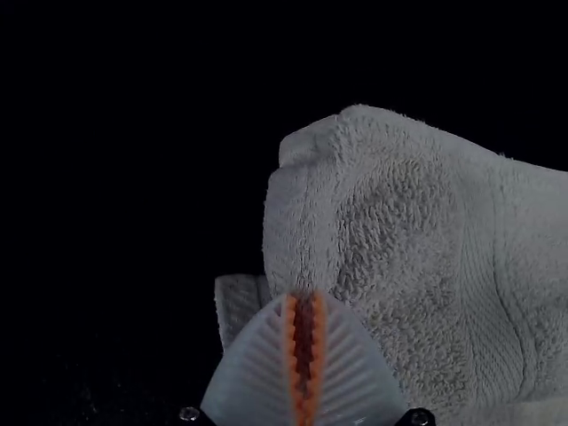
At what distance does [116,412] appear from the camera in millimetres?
174

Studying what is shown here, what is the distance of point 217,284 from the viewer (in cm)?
19.1
